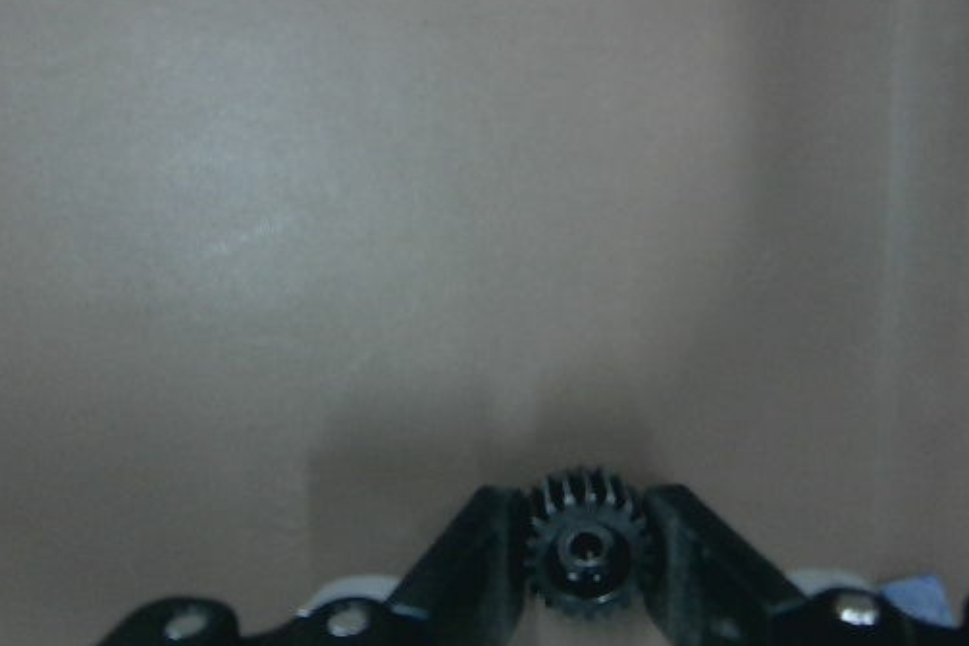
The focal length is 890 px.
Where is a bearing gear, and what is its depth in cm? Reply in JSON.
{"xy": [588, 550], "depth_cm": 13.8}
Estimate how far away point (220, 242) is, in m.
0.143
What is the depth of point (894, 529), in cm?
15.3
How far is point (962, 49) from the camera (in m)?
0.142
